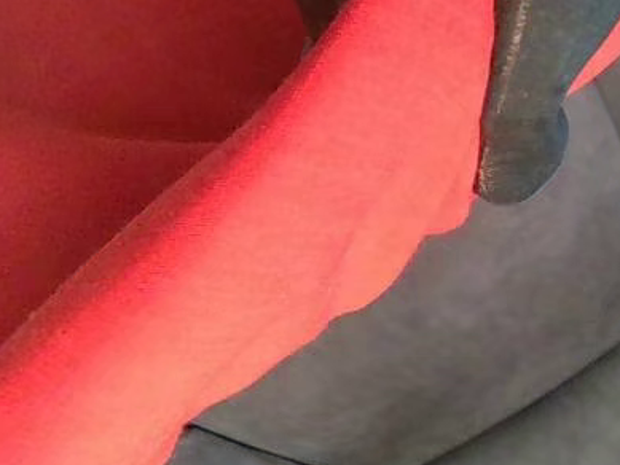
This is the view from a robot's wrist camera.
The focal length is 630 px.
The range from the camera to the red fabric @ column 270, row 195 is 6.0 centimeters.
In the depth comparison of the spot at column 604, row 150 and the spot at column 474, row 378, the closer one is the spot at column 604, row 150.
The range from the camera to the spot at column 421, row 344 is 59.8 centimeters.
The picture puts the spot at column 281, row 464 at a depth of 70.1 centimeters.
